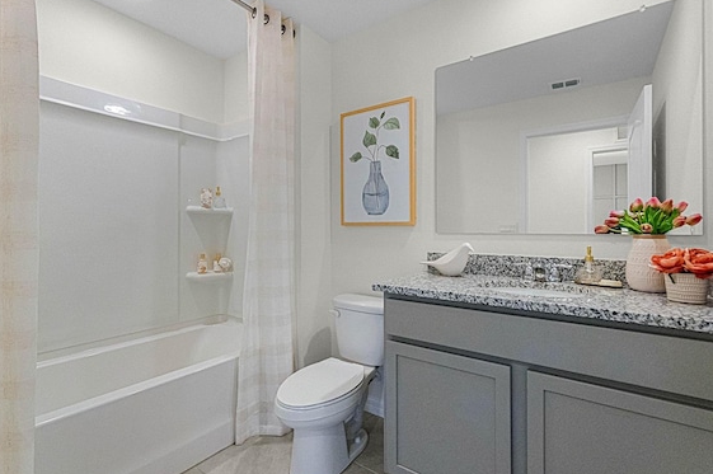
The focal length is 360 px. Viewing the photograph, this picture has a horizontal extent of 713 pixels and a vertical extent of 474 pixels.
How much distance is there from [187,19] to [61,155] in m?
1.13

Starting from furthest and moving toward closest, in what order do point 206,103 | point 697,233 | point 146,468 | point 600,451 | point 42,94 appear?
1. point 206,103
2. point 42,94
3. point 146,468
4. point 697,233
5. point 600,451

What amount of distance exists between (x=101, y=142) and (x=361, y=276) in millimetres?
1773

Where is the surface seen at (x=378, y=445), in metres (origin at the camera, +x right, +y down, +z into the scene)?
(0.12, 1.11, 1.93)

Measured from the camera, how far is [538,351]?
3.76 ft

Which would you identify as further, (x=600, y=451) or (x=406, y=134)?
(x=406, y=134)

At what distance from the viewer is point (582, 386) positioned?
107 cm

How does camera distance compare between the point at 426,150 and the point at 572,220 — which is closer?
the point at 572,220

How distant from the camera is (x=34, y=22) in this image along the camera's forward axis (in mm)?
1211

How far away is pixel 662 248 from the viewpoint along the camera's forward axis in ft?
4.22

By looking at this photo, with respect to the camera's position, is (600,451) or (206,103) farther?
(206,103)

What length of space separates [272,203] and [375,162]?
0.67 meters

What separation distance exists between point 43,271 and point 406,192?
79.8 inches

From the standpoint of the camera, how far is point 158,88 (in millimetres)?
2499

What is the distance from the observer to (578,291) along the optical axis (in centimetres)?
137

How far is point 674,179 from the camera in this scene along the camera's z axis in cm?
138

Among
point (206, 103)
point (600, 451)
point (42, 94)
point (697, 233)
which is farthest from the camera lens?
point (206, 103)

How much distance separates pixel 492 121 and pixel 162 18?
2167mm

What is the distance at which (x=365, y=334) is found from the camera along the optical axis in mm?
1942

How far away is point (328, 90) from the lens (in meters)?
2.43

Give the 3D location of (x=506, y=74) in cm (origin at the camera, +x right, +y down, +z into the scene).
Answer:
(75, -82, 177)

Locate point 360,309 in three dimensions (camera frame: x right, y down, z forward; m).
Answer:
(0.02, 0.39, 1.96)

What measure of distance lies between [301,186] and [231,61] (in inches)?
53.9
